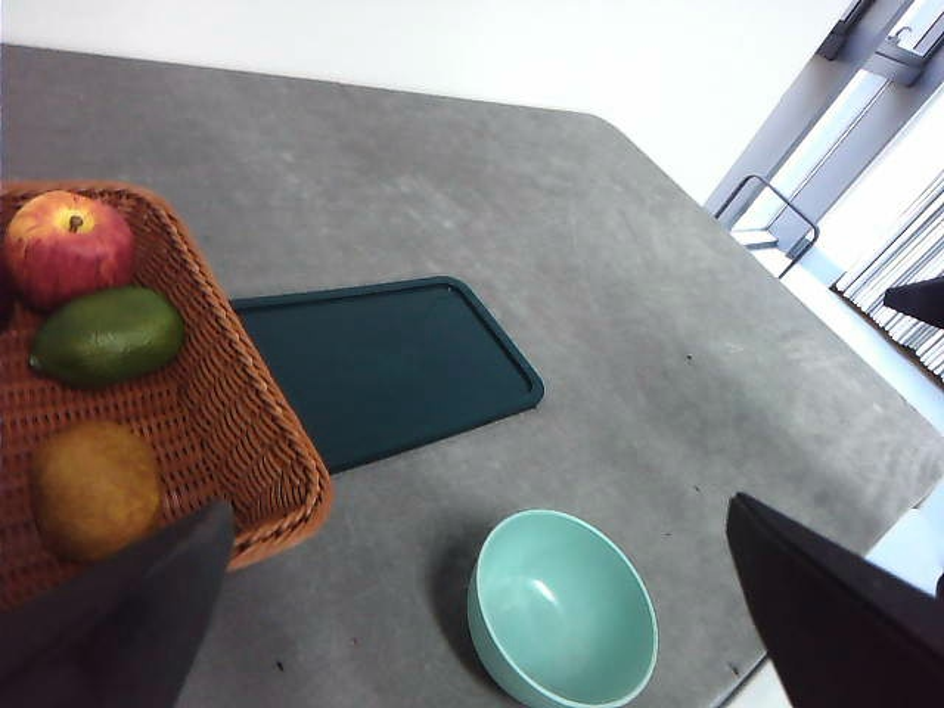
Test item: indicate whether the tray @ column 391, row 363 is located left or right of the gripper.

left

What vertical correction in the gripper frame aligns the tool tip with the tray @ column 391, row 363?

126 mm down

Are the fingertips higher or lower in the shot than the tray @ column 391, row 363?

lower

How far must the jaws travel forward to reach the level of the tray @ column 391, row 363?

about 402 mm

